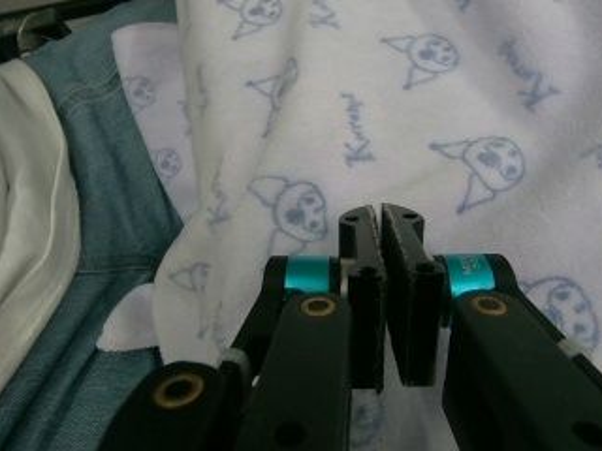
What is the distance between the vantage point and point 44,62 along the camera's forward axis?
1.063 feet

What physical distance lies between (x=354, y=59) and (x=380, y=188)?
5.8 cm

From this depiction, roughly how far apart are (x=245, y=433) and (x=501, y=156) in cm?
13.9

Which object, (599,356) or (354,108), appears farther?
(354,108)

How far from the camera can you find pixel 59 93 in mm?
305

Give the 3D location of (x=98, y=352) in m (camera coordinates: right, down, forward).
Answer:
(-0.105, 0.066, 0.221)

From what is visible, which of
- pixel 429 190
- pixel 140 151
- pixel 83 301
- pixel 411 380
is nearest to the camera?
pixel 411 380

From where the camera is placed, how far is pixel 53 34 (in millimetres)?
1055

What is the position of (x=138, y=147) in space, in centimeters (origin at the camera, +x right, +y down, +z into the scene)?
(-11.5, -5.6, 30.2)

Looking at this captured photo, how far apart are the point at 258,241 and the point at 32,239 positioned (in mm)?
139

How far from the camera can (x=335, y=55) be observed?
0.559 feet

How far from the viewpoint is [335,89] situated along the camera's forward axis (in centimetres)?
16.6

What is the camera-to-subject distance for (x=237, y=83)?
183mm

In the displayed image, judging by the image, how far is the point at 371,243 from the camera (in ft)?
0.304

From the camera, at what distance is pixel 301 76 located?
0.555 feet

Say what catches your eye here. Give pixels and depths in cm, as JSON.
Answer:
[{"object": "towel", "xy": [501, 93], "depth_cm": 15.3}]

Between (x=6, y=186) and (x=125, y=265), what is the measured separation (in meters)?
0.075
